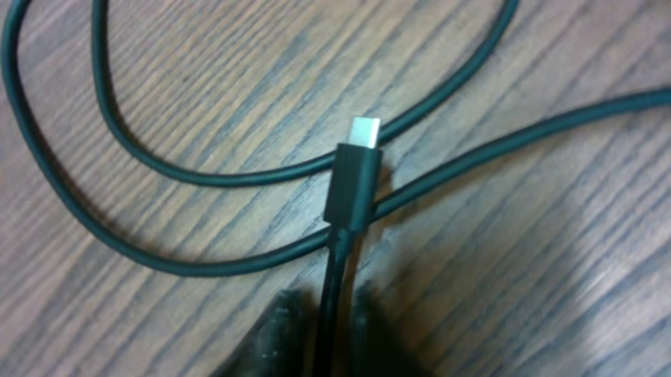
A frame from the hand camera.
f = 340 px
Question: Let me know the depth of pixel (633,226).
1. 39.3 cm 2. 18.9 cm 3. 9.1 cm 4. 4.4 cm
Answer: 3

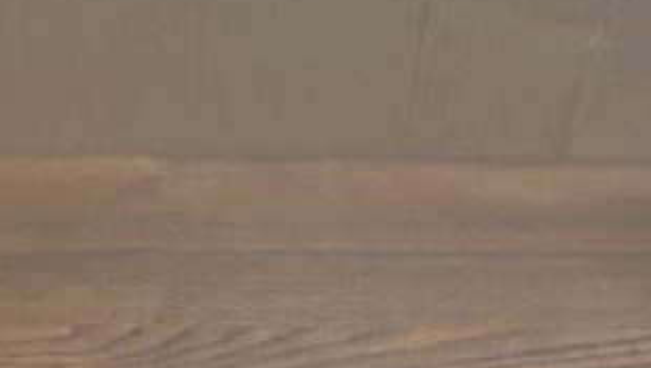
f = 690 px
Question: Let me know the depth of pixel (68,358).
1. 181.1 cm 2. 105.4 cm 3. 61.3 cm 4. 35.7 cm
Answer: 4

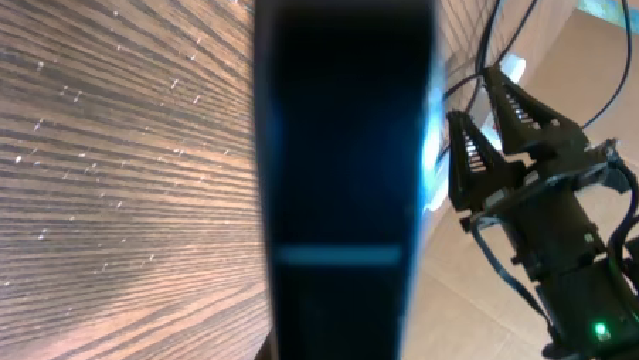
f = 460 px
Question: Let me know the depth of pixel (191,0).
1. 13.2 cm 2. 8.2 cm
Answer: 1

